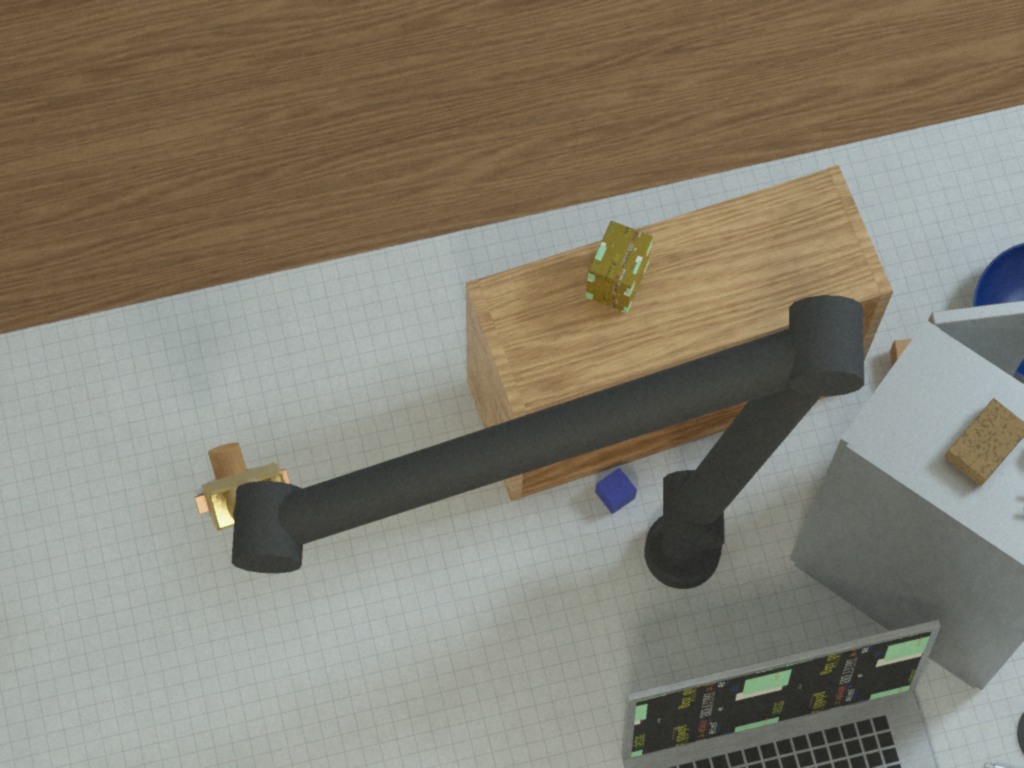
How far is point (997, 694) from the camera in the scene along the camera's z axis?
9.253ft

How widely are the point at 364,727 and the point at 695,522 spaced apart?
0.458 metres

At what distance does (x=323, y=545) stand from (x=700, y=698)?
1.655ft

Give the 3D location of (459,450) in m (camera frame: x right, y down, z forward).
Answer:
(-0.049, 0.062, 2.293)

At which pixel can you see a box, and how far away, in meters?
(618, 266), 2.578 meters

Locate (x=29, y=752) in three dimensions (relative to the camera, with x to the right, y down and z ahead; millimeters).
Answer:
(-547, 417, 2784)

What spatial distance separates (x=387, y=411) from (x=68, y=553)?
1.341ft

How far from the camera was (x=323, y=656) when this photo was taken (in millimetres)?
2826

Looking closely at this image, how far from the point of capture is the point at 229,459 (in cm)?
261.8

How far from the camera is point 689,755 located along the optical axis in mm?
2780

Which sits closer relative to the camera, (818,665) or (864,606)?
(818,665)

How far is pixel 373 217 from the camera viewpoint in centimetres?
401.7

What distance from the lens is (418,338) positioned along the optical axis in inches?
116.60

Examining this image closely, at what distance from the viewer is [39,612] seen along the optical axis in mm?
2840

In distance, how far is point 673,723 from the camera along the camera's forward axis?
269.6cm

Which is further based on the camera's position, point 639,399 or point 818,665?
point 818,665

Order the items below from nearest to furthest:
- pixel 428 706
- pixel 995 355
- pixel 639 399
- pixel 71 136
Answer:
pixel 639 399 < pixel 995 355 < pixel 428 706 < pixel 71 136

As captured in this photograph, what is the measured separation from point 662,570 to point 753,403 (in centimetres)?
49.8
